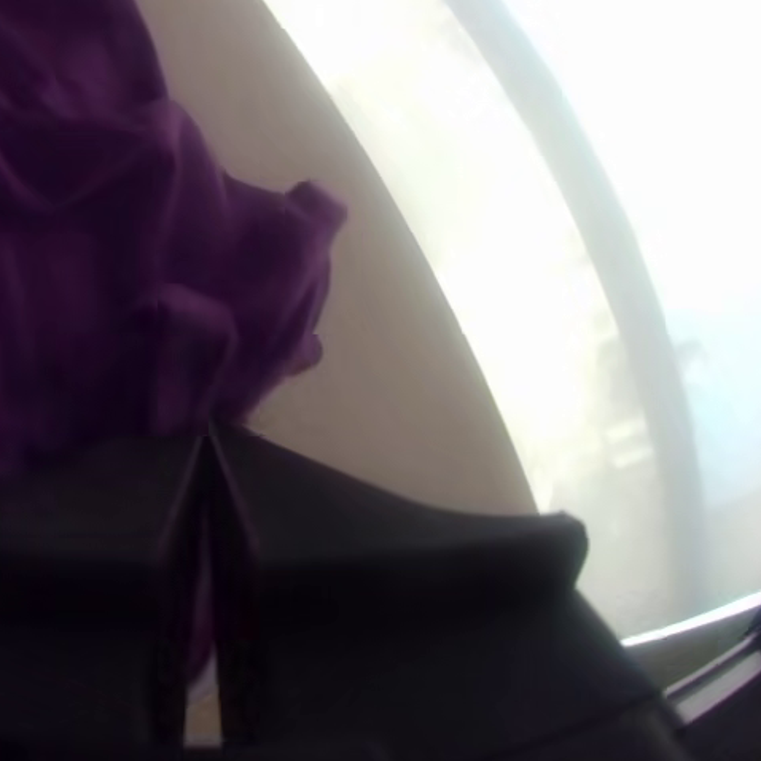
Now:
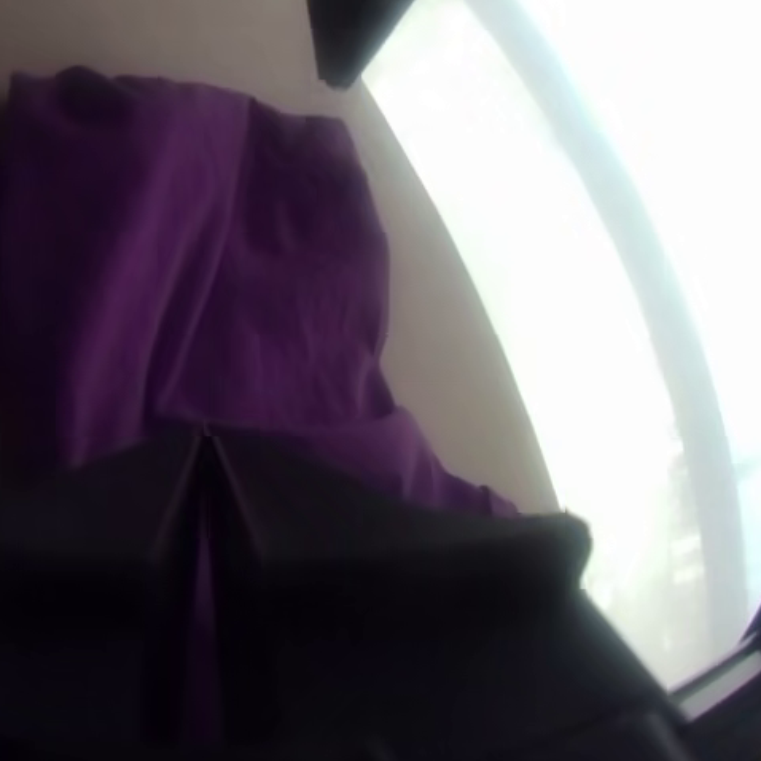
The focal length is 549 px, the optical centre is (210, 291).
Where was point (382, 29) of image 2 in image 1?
out of view
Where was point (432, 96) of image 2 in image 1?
out of view
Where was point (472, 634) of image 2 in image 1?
on the gripper
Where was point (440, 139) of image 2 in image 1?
out of view
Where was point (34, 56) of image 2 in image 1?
out of view
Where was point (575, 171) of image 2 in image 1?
out of view
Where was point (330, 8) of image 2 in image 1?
out of view
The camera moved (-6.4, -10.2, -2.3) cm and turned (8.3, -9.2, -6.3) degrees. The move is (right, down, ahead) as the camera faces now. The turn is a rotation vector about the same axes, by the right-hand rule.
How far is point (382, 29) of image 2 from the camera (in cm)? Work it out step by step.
Same point in image 1: out of view, so can't triangulate
Estimated depth ≈ 18.4 cm
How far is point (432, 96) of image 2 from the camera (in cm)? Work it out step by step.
Same point in image 1: out of view, so can't triangulate
Estimated depth ≈ 57.1 cm
